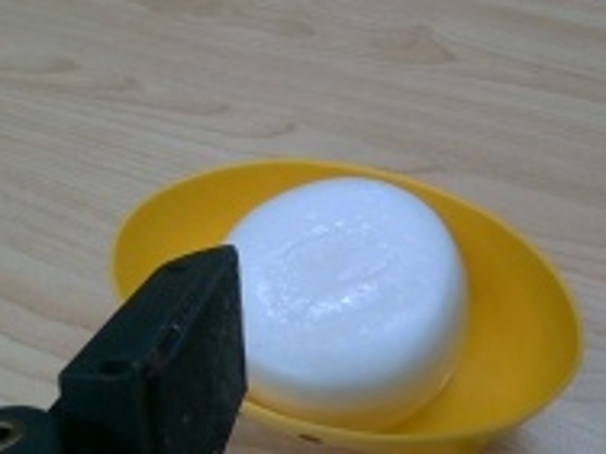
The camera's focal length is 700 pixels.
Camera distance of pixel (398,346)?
15.8 cm

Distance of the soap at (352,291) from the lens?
16.8 cm

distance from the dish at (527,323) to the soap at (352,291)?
4.7 cm

